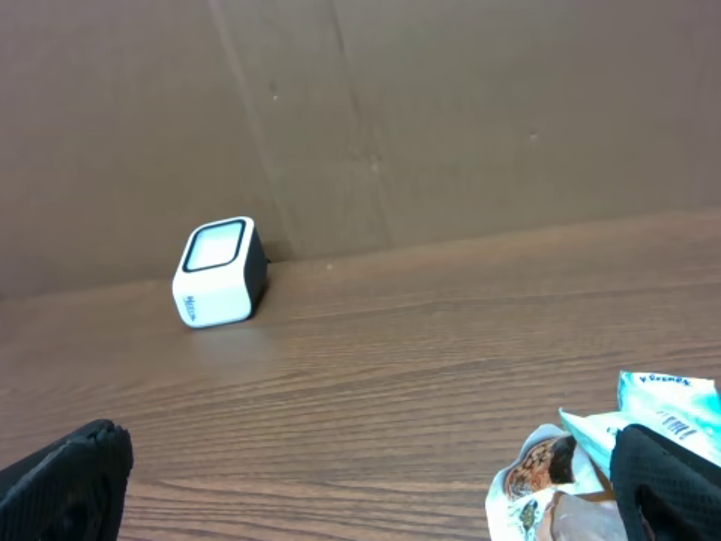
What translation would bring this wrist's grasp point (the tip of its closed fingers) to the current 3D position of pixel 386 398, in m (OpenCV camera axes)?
(0.017, 0.067, 0.290)

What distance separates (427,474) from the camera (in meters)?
0.31

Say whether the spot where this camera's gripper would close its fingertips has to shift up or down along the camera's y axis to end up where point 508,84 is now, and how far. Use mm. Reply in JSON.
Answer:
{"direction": "up", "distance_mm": 239}

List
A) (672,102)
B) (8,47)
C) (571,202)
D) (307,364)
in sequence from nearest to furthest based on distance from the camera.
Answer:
(307,364), (672,102), (571,202), (8,47)

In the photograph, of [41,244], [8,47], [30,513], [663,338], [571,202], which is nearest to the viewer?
[30,513]

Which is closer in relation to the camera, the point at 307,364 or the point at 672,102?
the point at 307,364

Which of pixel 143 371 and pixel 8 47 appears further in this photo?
pixel 8 47

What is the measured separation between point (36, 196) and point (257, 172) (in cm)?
39.8

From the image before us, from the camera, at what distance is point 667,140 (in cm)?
51.2

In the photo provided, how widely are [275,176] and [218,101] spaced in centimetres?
11.7

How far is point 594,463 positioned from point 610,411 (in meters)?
0.10

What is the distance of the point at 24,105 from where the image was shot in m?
0.71

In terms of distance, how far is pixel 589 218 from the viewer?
57.3 centimetres

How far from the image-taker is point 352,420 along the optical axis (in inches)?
14.72

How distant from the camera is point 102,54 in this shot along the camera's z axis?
25.18 inches

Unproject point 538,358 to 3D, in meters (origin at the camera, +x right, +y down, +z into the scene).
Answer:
(0.141, 0.070, 0.381)

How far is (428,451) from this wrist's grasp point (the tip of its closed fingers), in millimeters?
251

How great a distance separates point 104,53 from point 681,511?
752 mm

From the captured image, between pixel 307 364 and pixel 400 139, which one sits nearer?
pixel 307 364

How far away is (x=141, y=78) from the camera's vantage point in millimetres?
641

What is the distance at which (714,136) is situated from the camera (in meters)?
0.50

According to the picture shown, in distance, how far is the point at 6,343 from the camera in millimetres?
703

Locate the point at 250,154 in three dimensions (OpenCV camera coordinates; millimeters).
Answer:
(-146, -155, 653)

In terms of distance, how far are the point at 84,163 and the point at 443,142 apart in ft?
1.74

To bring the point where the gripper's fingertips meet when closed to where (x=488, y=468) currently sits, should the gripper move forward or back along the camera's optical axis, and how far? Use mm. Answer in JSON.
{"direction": "forward", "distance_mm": 206}

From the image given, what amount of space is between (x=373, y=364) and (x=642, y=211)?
37.3cm

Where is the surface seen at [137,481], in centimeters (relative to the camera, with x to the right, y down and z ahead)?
(-16.9, 16.0, 37.6)
